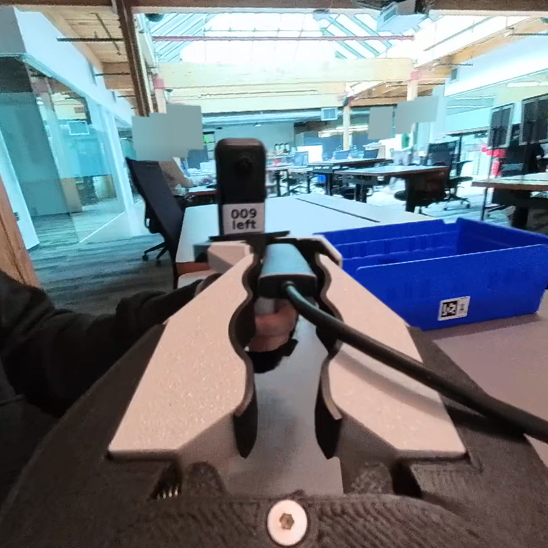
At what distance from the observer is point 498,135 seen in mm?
2711

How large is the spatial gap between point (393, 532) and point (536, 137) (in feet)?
10.420

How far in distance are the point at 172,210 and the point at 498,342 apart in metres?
1.360

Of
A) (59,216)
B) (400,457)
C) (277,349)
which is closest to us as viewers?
(400,457)

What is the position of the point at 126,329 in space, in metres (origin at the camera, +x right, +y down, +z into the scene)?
(-0.151, 0.059, 0.351)

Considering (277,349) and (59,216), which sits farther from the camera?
(59,216)

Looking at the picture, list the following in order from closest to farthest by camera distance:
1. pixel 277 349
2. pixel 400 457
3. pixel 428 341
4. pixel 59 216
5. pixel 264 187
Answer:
1. pixel 400 457
2. pixel 428 341
3. pixel 277 349
4. pixel 264 187
5. pixel 59 216

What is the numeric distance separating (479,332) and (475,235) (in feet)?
0.718

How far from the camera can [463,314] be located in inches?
16.94

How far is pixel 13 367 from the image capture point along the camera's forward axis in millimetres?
339

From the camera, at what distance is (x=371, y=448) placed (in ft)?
0.208

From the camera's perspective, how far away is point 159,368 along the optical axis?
0.080 m

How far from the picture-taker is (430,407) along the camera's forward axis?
6.9 cm

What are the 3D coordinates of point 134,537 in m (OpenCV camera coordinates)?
(-0.020, 0.038, 0.047)

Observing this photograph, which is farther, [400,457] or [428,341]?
[428,341]

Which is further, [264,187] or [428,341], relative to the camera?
[264,187]

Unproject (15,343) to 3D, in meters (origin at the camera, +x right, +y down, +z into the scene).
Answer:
(-0.260, 0.071, 0.348)

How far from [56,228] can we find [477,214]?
6.047 m

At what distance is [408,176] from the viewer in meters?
3.445

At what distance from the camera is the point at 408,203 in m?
3.609

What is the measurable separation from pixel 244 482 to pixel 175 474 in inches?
8.69

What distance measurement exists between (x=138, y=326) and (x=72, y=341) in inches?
2.77

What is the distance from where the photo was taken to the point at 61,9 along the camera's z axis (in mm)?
4402
